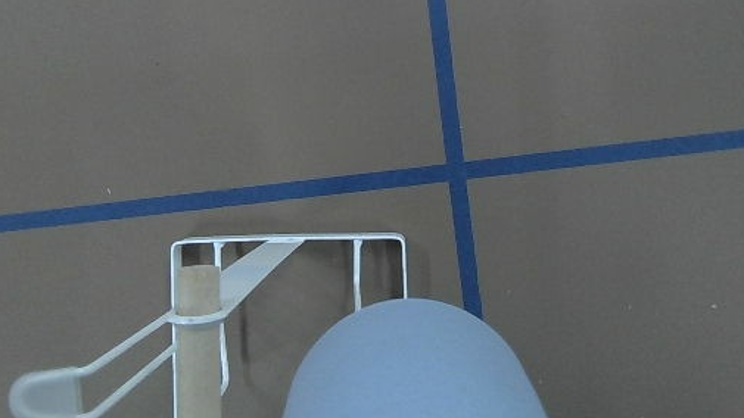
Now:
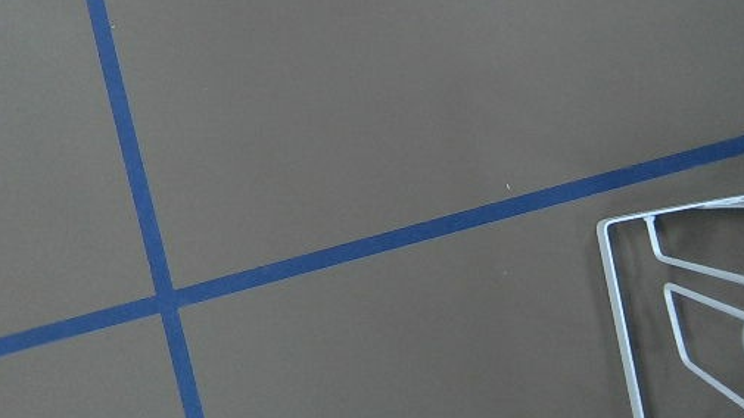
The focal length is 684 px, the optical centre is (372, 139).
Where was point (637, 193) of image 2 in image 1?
[223, 217]
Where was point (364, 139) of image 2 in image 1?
out of view
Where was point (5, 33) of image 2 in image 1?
out of view
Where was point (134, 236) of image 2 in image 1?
out of view
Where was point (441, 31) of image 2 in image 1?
[75, 31]
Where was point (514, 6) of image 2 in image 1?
[146, 18]
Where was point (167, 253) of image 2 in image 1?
out of view
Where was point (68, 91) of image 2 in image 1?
out of view
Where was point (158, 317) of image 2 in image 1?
out of view
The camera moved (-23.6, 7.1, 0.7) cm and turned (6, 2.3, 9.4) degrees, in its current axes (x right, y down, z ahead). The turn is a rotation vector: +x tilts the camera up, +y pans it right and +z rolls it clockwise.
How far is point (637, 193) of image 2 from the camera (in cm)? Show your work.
Same point in image 1: (223, 217)
Lens distortion: small
With the camera's turn undone = (223, 217) rotated by (-6, -2.3, -9.4) degrees = (212, 318)
Shift in x = 212 - 637 = -425 px
Pixels from centre = 212 - 372 = -160 px
Depth = (focal length · move right - pixels from centre · move ahead) / shift = (684 · (-23.6) - (-160) · 0.7) / (-425) = (-16142.4 - (-112)) / (-425) = -16030.4 / (-425) = 37.7 cm
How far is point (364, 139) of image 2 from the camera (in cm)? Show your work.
Same point in image 1: out of view, so can't triangulate
Depth ≈ 39.2 cm
